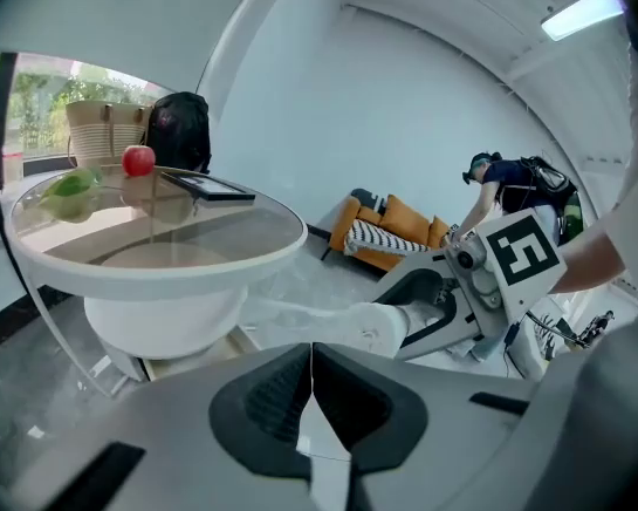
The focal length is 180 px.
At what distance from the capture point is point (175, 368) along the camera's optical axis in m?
0.314

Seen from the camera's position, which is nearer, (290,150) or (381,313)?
(381,313)

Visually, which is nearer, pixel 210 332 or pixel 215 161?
pixel 210 332

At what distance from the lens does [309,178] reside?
1.834 m

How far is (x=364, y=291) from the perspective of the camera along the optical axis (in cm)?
127.9

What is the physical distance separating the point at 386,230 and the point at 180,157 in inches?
63.23

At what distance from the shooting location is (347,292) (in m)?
1.174

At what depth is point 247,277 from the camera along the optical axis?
0.206 meters

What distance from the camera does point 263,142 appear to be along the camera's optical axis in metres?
1.301

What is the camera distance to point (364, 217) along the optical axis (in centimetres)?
168.3

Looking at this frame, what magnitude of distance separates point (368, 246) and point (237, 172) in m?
1.113

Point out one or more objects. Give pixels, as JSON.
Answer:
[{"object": "green fruit", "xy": [71, 192]}, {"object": "red apple", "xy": [138, 159]}, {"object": "tabletop", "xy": [211, 240]}]

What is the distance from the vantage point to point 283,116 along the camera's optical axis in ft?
4.500

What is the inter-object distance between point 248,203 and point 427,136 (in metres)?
2.086

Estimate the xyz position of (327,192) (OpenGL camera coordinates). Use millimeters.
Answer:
(92, 683, -1875)

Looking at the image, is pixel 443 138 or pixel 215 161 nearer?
pixel 215 161

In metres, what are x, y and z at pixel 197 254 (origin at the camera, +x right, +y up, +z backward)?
(-0.136, 0.001, -0.174)

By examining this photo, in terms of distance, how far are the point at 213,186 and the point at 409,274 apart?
45.5 cm
